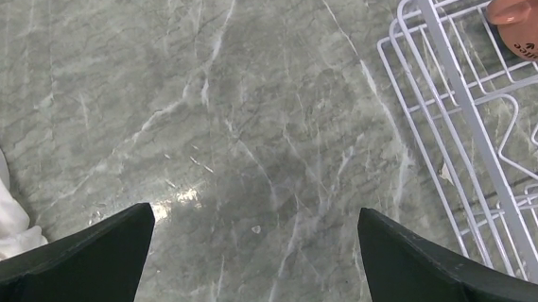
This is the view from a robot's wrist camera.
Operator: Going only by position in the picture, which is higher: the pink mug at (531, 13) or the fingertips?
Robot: The pink mug at (531, 13)
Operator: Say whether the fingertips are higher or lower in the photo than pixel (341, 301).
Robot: Higher
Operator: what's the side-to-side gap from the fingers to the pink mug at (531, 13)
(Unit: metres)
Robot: Right by 0.206 metres
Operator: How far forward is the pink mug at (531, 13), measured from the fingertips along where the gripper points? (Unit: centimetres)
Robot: Approximately 19.5 centimetres
